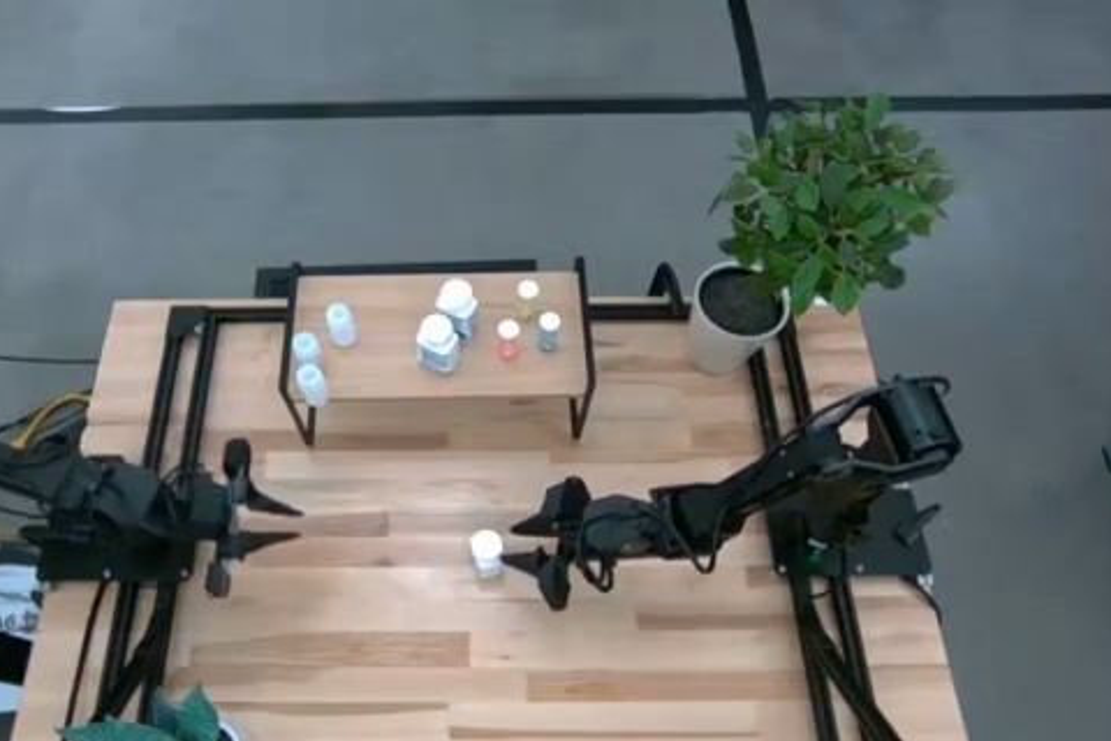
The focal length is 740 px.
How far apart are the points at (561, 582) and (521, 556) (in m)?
0.077
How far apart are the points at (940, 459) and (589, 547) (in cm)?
38.2
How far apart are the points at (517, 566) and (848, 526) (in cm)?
40.2
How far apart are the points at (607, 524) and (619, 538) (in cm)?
2.0
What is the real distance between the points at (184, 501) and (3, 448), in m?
0.234
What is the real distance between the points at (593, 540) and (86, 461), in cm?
59.8
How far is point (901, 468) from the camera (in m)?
0.668
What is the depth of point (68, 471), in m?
0.845
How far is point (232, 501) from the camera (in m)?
0.884
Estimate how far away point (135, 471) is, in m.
0.781
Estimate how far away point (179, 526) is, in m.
0.838
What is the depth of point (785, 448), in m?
0.730
